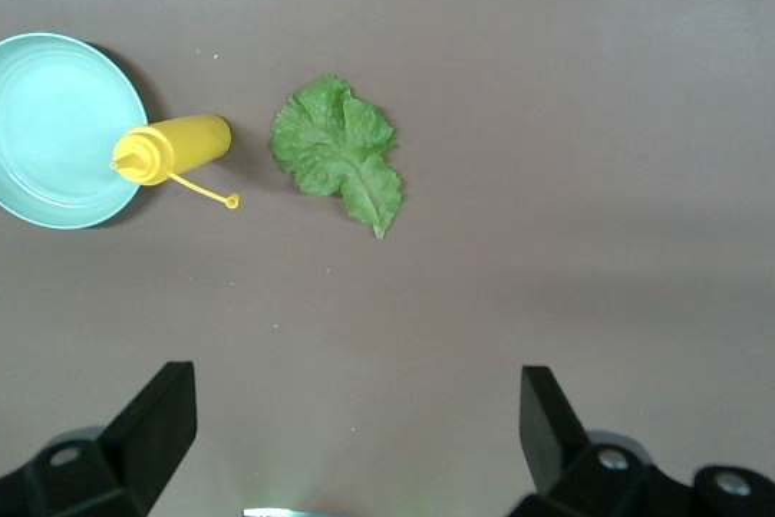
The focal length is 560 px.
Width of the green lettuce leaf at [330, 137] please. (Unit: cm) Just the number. 10
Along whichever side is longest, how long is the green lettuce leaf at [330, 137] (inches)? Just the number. 6
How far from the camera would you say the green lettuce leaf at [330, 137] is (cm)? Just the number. 56
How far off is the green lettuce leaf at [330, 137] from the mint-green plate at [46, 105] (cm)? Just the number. 30
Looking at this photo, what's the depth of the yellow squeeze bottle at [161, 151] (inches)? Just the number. 17
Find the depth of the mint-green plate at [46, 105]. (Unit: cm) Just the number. 57
